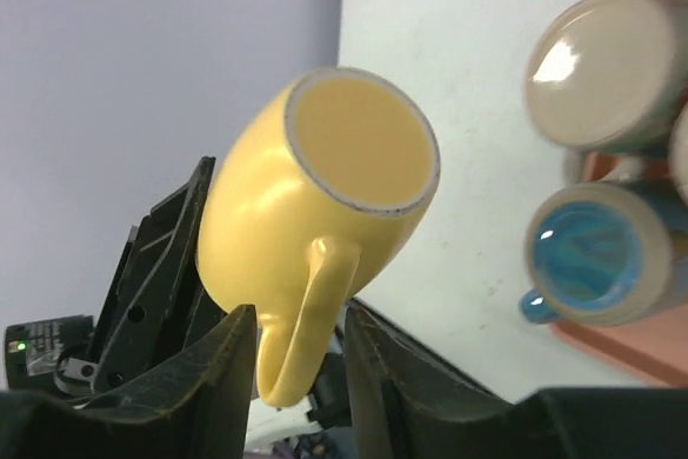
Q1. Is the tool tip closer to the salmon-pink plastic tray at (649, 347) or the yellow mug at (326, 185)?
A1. The yellow mug is closer.

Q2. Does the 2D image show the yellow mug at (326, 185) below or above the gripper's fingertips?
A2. In the 2D image, the yellow mug at (326, 185) is above the gripper's fingertips.

